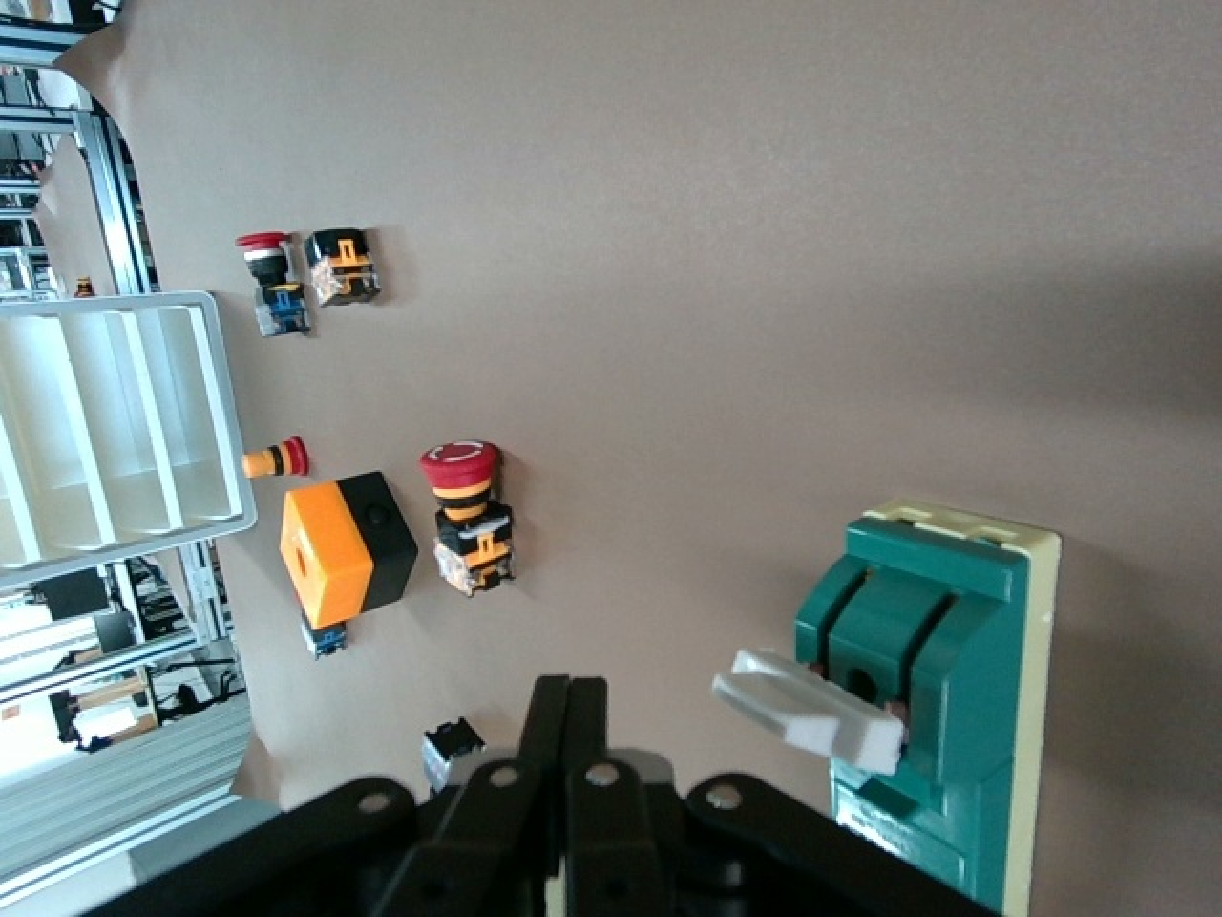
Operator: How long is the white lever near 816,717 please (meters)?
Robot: 0.038
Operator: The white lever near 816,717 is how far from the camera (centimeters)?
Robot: 14.8
